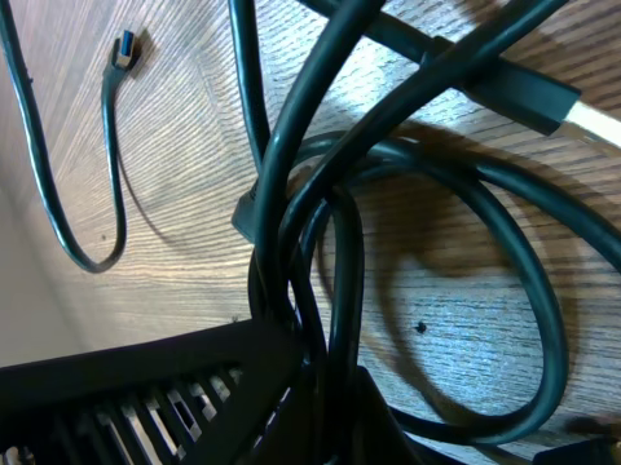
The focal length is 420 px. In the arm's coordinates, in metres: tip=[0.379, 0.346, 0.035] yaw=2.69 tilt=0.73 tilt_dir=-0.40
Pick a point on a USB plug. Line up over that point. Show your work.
USB plug: at (575, 119)
Spot straight below the gripper: (436, 301)
Gap right in the image ≈ 0.026 m
Gap up in the image ≈ 0.058 m
Image right, in the arm's axes = (cos(yaw), sin(yaw)) = (cos(2.69), sin(2.69)) = (-0.900, 0.436)
Image up, in the arm's axes = (-sin(yaw), cos(yaw)) = (-0.436, -0.900)
Move = gap right · image right + gap up · image up = 0.026 · (-0.900, 0.436) + 0.058 · (-0.436, -0.900) = (-0.049, -0.041) m
Goal = tip + move = (0.379, 0.346) + (-0.049, -0.041) = (0.330, 0.305) m
Length of the move = √((-0.049)² + (-0.041)²) = 0.064 m
Lined up to begin with (within 0.02 m)? 0.064 ≥ 0.02, so no
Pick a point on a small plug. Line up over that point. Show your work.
Small plug: at (126, 51)
Spot straight below the gripper: (436, 301)
Gap right in the image ≈ -0.167 m
Gap up in the image ≈ 0.062 m
Image right, in the arm's axes = (cos(yaw), sin(yaw)) = (cos(2.69), sin(2.69)) = (-0.900, 0.436)
Image up, in the arm's axes = (-sin(yaw), cos(yaw)) = (-0.436, -0.900)
Move = gap right · image right + gap up · image up = -0.167 · (-0.900, 0.436) + 0.062 · (-0.436, -0.900) = (0.123, -0.129) m
Goal = tip + move = (0.379, 0.346) + (0.123, -0.129) = (0.502, 0.217) m
Length of the move = √(0.123² + (-0.129)²) = 0.178 m
Lined up to begin with (within 0.02 m)? 0.178 ≥ 0.02, so no
